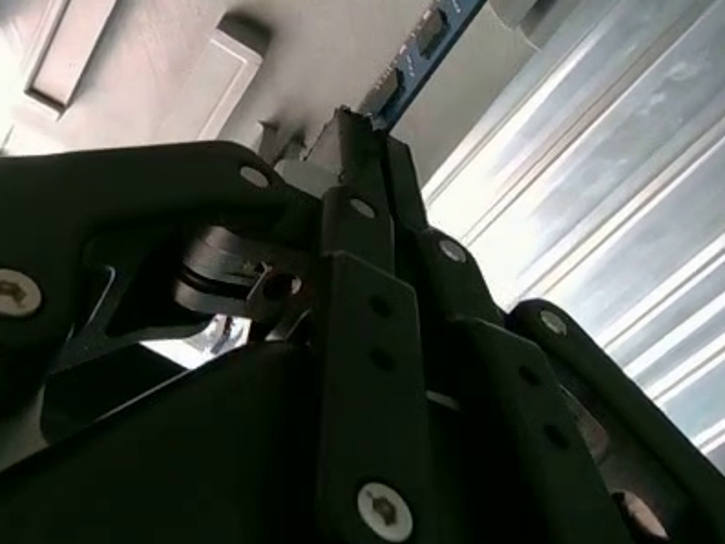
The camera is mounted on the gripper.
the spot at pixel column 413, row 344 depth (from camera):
9.4 centimetres.
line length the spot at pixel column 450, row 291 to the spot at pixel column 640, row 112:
16.3 centimetres.
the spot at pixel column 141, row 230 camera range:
9.7 centimetres.
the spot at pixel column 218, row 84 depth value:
22.5 centimetres.
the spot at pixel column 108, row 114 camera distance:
24.2 centimetres.
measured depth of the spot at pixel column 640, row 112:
24.8 centimetres.
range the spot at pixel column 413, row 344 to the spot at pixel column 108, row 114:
18.7 centimetres.
